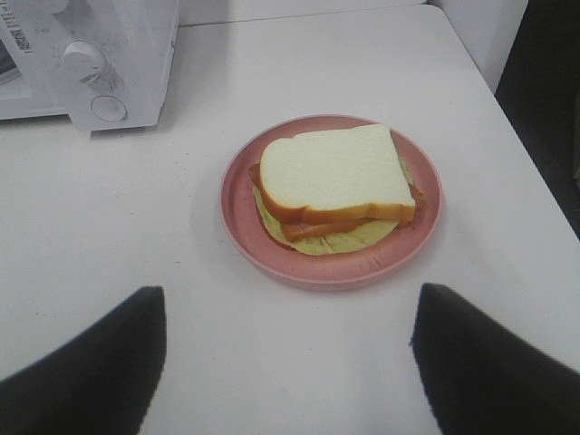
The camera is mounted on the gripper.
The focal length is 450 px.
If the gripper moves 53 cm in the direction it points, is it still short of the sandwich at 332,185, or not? no
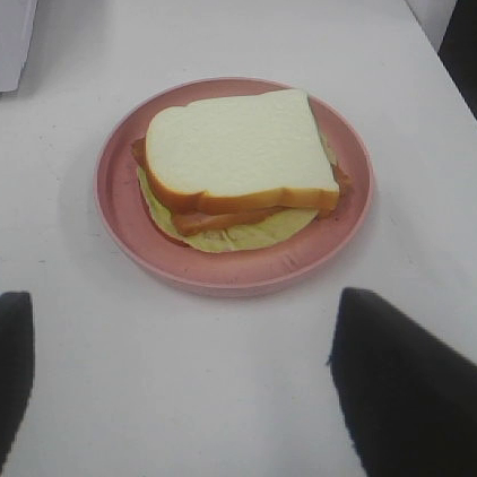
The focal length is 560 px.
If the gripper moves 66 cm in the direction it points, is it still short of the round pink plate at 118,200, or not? no
